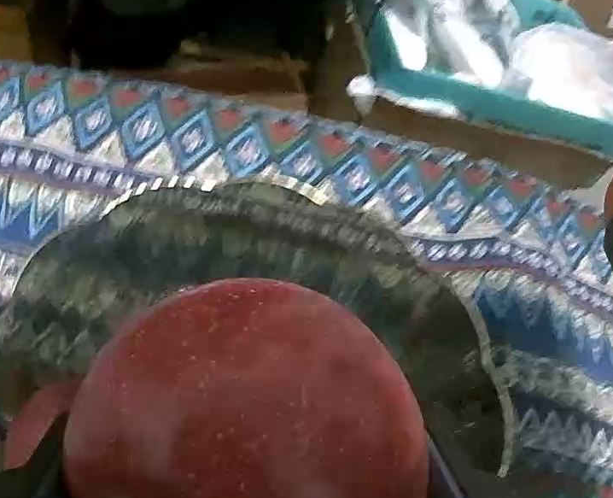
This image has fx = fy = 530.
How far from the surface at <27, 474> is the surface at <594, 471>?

30.9 centimeters

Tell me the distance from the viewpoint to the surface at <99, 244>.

Around 26.3 centimeters.

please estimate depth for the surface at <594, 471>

It's roughly 26.5 centimeters from the lens.

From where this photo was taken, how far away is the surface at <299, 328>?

The depth is 8.7 centimeters.

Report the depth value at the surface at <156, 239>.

I'd say 28.0 centimeters.

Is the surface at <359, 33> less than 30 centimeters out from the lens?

no

